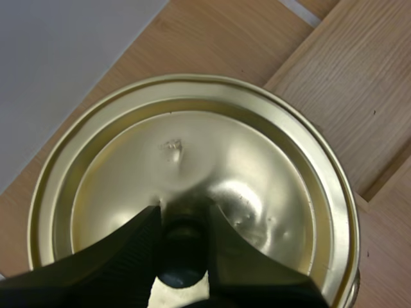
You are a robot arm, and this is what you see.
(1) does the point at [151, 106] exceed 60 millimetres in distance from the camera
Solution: Yep
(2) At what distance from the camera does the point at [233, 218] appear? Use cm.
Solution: Approximately 14.3 centimetres.
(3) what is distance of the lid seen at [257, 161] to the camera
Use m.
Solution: I'd estimate 0.142 metres.
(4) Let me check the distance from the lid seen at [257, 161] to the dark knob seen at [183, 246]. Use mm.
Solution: Straight line: 61 millimetres.
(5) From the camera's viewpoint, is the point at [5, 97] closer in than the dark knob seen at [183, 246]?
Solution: Nope
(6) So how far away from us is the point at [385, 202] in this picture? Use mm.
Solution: About 272 millimetres from the camera.
